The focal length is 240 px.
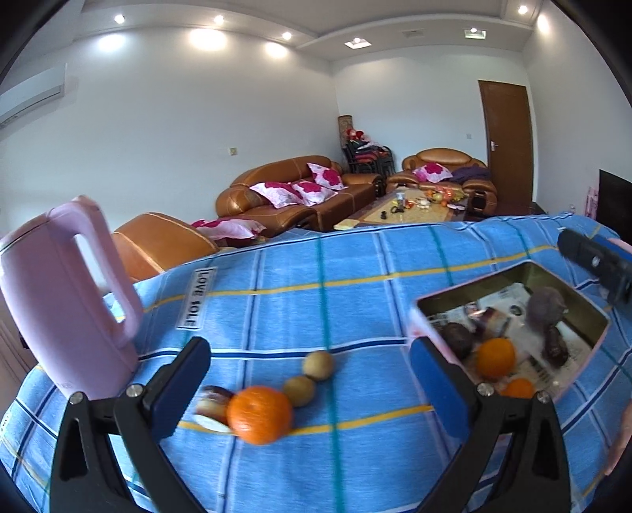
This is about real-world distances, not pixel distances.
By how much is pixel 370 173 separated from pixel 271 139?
1.664 metres

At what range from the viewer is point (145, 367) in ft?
0.729

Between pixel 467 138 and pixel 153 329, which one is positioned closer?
pixel 153 329

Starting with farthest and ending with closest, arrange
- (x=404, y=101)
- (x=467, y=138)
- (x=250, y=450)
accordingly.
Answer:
(x=404, y=101), (x=467, y=138), (x=250, y=450)

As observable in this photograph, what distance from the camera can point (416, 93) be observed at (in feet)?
9.539

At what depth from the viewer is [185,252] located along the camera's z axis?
88.2cm

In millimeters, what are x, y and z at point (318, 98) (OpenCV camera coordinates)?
(154, -2853, 3270)

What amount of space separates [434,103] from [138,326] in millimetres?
4411

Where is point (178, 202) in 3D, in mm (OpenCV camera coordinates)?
(-1224, -639, 1977)

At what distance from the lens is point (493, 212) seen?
90.71 inches

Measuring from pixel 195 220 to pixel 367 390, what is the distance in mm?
2366

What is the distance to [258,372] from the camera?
0.207m

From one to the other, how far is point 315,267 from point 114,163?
214.9cm

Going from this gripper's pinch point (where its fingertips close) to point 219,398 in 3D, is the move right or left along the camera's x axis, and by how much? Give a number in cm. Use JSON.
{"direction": "left", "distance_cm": 6.9}

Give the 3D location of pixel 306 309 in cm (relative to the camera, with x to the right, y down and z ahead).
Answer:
(-0.3, 4.2, 25.4)

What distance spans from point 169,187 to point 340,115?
343.8 centimetres

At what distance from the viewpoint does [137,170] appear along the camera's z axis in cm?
157.3

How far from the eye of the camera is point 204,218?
223.1cm

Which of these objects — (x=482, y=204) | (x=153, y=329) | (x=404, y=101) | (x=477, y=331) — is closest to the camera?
(x=477, y=331)

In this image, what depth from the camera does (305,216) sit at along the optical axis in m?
2.015

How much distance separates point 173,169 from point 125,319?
2.203m

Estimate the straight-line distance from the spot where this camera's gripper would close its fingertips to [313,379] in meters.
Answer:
0.081

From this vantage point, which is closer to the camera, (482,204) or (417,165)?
(482,204)

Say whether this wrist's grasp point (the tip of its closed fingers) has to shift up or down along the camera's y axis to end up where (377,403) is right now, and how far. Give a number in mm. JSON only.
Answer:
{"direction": "down", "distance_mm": 70}

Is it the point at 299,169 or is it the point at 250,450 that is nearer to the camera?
the point at 250,450

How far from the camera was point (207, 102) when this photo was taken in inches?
75.86

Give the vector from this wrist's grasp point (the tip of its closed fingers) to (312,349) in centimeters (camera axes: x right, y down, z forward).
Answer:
(0.4, 4.1, 9.4)
